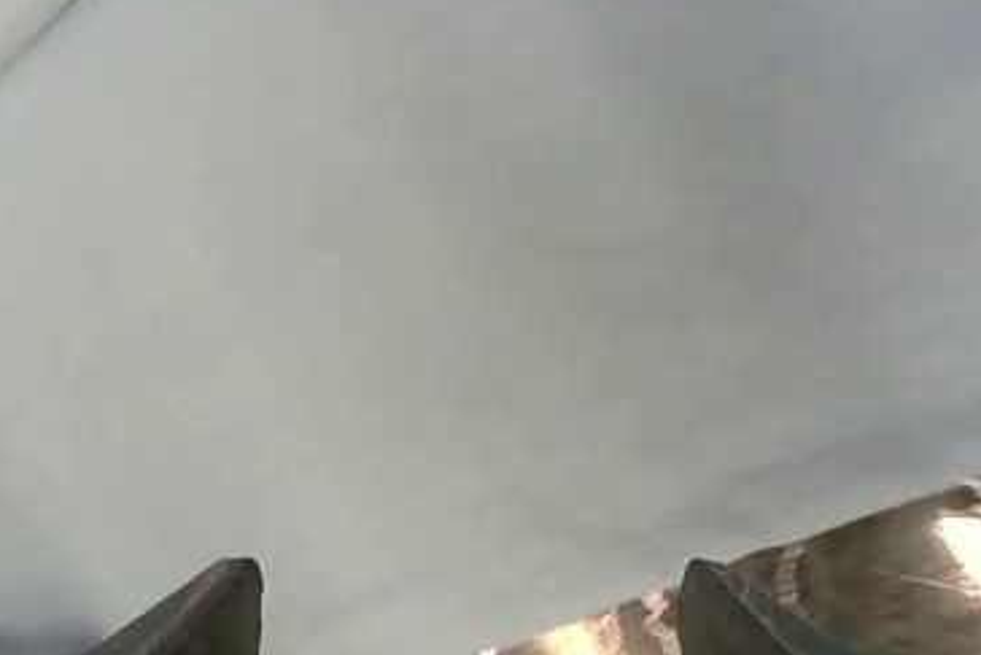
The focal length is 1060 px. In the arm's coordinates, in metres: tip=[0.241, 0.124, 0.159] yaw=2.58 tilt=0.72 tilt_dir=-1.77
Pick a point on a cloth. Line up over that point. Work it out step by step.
Cloth: at (472, 211)
Spot straight below the gripper: (634, 419)
Error right in the picture ≈ -0.044 m
Error up in the picture ≈ 0.055 m
Picture right, in the arm's axes = (cos(yaw), sin(yaw)) = (cos(2.58), sin(2.58)) = (-0.846, 0.533)
Picture up, in the arm's axes = (-sin(yaw), cos(yaw)) = (-0.533, -0.846)
Move = error right * picture right + error up * picture up = -0.044 * (-0.846, 0.533) + 0.055 * (-0.533, -0.846) = (0.008, -0.070) m
New position = tip + move = (0.241, 0.124) + (0.008, -0.070) = (0.249, 0.054) m
Length of the move = sqrt(0.008^2 + (-0.070)^2) = 0.070 m
Already lined up (within 0.02 m)? 0.070 >= 0.02, so no
